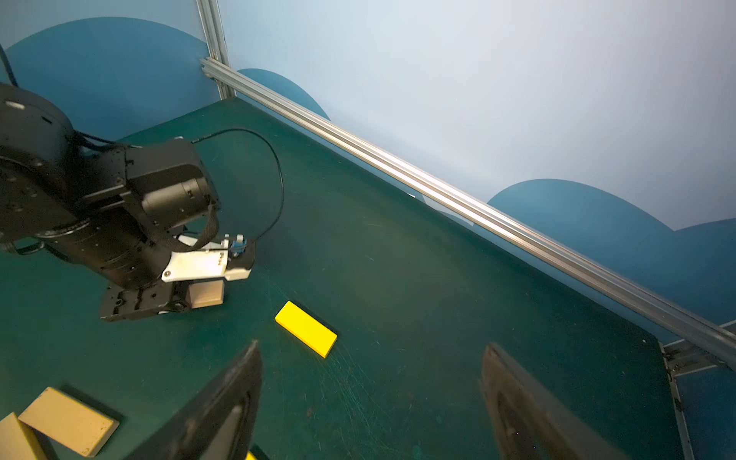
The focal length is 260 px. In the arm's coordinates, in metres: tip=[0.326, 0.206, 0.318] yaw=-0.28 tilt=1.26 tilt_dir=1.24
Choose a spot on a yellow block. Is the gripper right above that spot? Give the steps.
Yellow block: at (292, 317)
Going straight down, the gripper lands at: (326, 459)
Offset right in the picture ≈ -0.071 m
Offset up in the picture ≈ 0.151 m
Picture right, in the arm's axes = (cos(yaw), sin(yaw)) = (cos(-0.28), sin(-0.28)) = (0.961, -0.276)
Picture up, in the arm's axes = (-sin(yaw), cos(yaw)) = (0.276, 0.961)
Move = offset right × picture right + offset up × picture up = -0.071 × (0.961, -0.276) + 0.151 × (0.276, 0.961) = (-0.027, 0.165) m
Target = tip + move = (0.326, 0.206) + (-0.027, 0.165) = (0.299, 0.371) m
Distance to move = √((-0.027)² + 0.165²) = 0.167 m
Lined up (within 0.02 m)? 0.167 ≥ 0.02, so no
